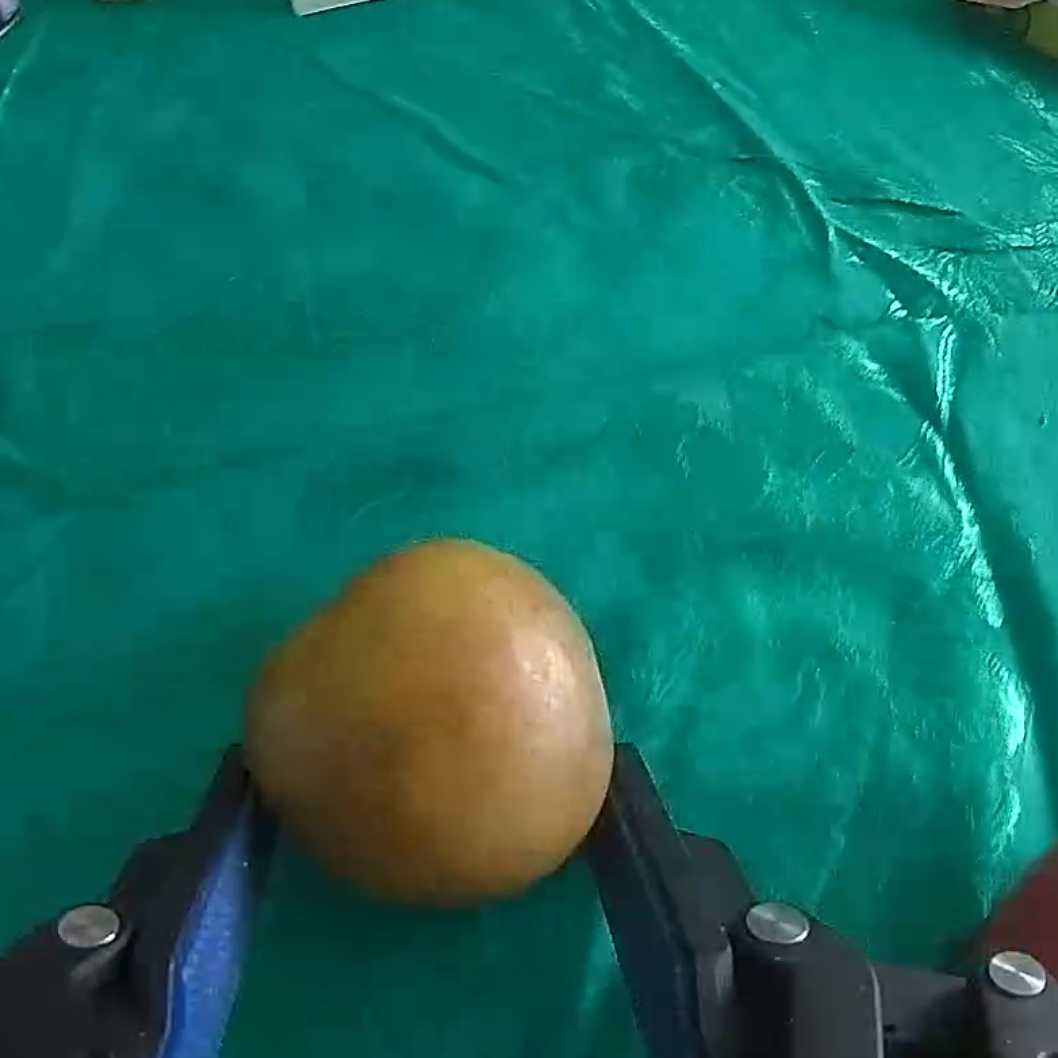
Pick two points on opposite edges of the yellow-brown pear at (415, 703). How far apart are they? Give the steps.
Real size ~ 4.2 cm
Edge pixels: (327, 602), (559, 868)
Size in the image = sqrt((559 - 327)**2 + (868 - 602)**2) = 353 px
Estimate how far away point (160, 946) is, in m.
0.074
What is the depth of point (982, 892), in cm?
11.2
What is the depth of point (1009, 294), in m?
0.166
